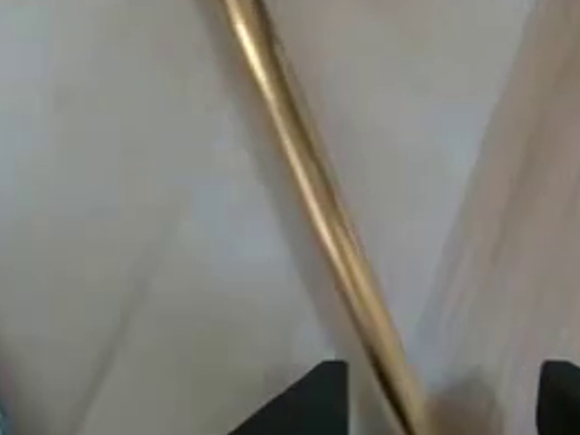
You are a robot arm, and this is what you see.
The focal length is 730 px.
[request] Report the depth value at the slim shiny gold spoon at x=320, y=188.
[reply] 12.1 centimetres
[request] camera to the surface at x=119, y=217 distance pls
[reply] 11.8 centimetres
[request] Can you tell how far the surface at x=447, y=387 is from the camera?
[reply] 11.5 centimetres
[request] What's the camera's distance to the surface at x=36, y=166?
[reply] 11.9 centimetres
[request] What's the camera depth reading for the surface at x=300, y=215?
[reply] 12.1 centimetres
